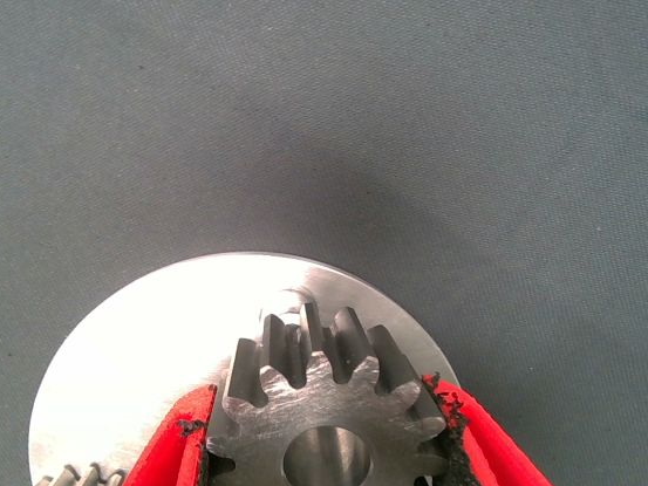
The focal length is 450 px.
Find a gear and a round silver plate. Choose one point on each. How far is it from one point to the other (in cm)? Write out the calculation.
Gear: pixel (328, 445), depth ≈ 8.2 cm
Round silver plate: pixel (159, 340), depth ≈ 12.9 cm
Gap across the image ≈ 4.5 cm
Depth gap = 12.9 − 8.2 = 4.7 cm
Straight-line distance = √(gap across the image² + depth gap²) = √(4.5² + 4.7²) = 6.5 cm
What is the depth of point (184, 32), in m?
0.118
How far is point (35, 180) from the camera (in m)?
0.125
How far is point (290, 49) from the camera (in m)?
0.120
